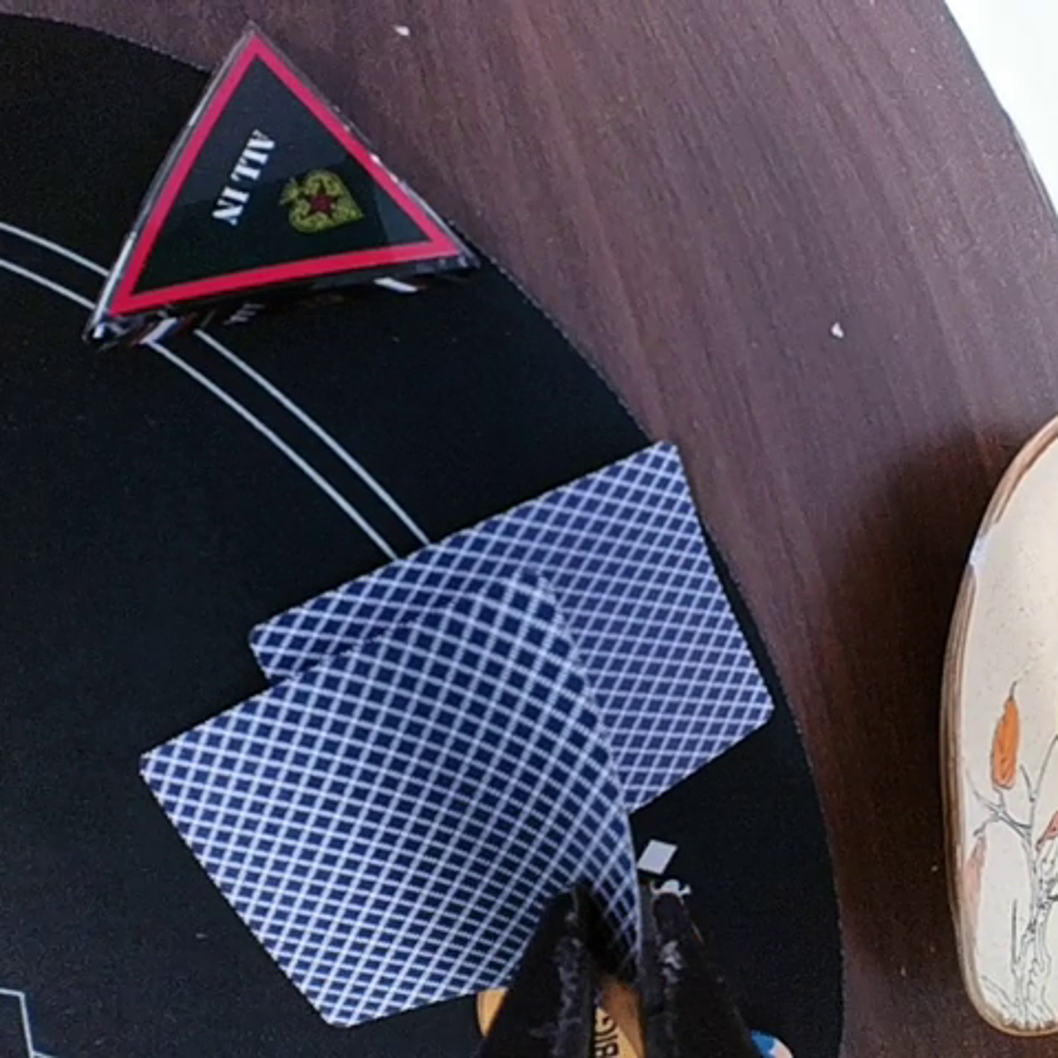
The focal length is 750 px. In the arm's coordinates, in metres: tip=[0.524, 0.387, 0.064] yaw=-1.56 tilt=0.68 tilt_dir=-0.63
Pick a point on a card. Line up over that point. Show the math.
Card: at (389, 810)
Where the gripper would land: (552, 871)
Error right in the image ~ -0.025 m
Error up in the image ~ 0.010 m
Image right, in the arm's axes = (cos(yaw), sin(yaw)) = (cos(-1.56), sin(-1.56)) = (0.011, -1.000)
Image up, in the arm's axes = (-sin(yaw), cos(yaw)) = (1.000, 0.011)
Move = error right * image right + error up * image up = -0.025 * (0.011, -1.000) + 0.010 * (1.000, 0.011) = (0.010, 0.025) m
New position = tip + move = (0.524, 0.387) + (0.010, 0.025) = (0.534, 0.412) m
Length of the move = sqrt(0.010**2 + 0.025**2) = 0.027 m
Lined up to begin with (within 0.02 m)? 0.027 >= 0.02, so no
